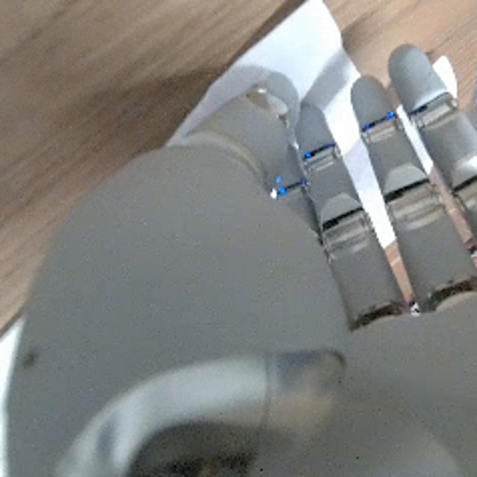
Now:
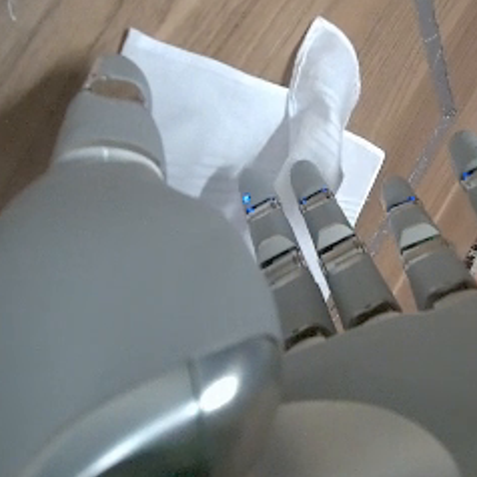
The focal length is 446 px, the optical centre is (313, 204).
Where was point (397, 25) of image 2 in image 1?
[463, 52]
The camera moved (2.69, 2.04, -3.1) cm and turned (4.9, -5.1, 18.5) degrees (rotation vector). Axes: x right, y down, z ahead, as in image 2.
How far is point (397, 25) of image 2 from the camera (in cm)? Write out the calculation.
In image 1: (463, 52)
Lens distortion: small, but non-square pixels can throw off triangulation
Depth ≈ 27.8 cm
